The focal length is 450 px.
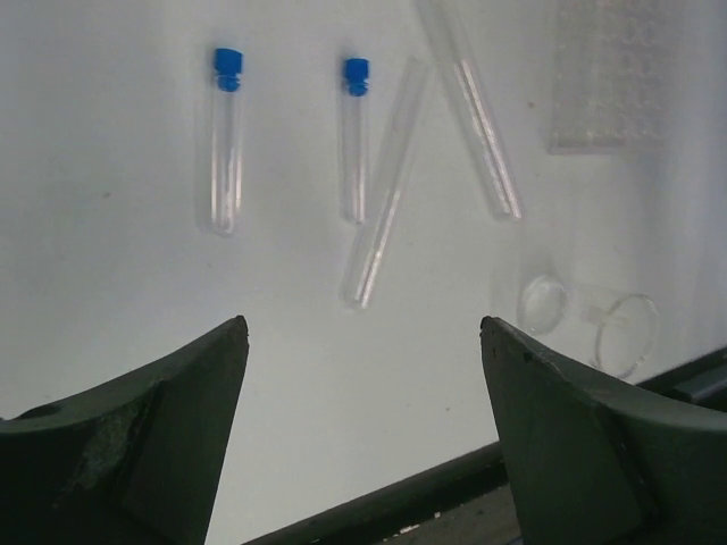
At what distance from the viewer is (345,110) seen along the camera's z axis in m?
0.238

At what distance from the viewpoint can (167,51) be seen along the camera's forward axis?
19.8cm

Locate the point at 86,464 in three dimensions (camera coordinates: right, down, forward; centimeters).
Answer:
(-4.3, 2.9, 6.7)

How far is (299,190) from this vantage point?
237mm

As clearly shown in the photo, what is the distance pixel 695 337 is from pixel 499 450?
0.816 feet

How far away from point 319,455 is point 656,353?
33.3 cm

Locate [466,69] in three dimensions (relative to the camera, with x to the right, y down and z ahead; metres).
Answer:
(0.059, -0.124, 0.264)

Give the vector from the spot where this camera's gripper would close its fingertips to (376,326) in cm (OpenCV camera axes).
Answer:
(0.8, 1.3, 12.6)

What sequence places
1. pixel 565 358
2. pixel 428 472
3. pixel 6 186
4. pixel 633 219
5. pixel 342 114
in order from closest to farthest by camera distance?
pixel 565 358
pixel 6 186
pixel 342 114
pixel 428 472
pixel 633 219

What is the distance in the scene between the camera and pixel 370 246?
262mm

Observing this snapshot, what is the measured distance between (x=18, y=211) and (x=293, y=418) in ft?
0.566

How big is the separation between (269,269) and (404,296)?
0.088m

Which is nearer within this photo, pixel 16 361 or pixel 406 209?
pixel 16 361

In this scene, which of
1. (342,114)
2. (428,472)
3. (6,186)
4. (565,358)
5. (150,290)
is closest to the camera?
(565,358)

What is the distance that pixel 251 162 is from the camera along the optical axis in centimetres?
22.4

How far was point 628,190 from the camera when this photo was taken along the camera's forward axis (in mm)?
348

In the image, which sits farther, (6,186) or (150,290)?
(150,290)

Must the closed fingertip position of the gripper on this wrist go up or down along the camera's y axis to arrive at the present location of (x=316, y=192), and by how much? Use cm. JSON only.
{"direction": "up", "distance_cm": 6.3}

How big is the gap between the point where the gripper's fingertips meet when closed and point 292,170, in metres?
0.117

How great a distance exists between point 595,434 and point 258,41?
0.218 metres

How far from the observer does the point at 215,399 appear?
0.392 ft

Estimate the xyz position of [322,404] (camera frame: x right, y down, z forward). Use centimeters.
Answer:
(-2.8, 7.9, 27.2)

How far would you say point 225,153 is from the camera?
0.218 meters

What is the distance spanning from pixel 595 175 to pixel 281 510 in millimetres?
320

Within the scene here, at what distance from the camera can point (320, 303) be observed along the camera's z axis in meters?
0.256

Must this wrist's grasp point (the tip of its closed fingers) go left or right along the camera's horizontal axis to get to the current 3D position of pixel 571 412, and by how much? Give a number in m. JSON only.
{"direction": "right", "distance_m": 0.039}
